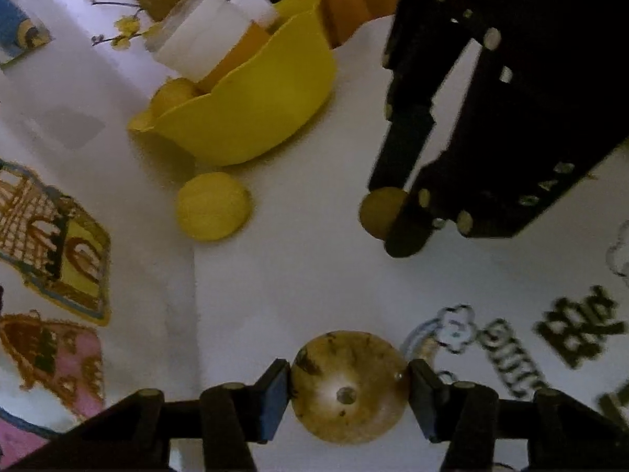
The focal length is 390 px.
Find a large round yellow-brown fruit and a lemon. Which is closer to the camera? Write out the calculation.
Large round yellow-brown fruit: at (349, 381), depth ≈ 13.6 cm
Lemon: at (212, 206), depth ≈ 27.6 cm
Compare the depths: 13.6 < 27.6
Answer: large round yellow-brown fruit
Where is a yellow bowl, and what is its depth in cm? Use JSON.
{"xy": [270, 95], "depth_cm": 27.9}
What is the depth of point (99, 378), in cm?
14.9
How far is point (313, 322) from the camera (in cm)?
21.8
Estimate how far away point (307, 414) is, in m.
0.14
